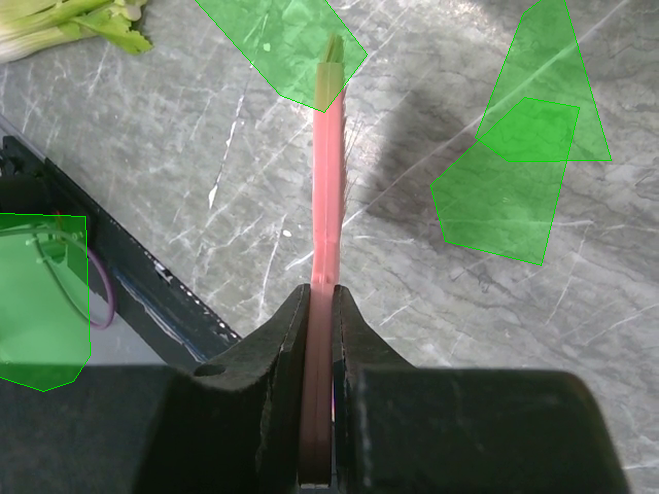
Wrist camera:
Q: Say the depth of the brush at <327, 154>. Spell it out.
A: Fourteen centimetres.
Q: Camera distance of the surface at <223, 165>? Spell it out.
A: Thirty-five centimetres.
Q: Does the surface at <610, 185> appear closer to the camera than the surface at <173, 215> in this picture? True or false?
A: True.
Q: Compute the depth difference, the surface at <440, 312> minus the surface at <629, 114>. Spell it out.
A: Eight centimetres.
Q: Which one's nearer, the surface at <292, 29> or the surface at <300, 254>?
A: The surface at <292, 29>.
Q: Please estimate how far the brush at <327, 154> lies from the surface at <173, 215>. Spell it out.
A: Thirty-one centimetres.
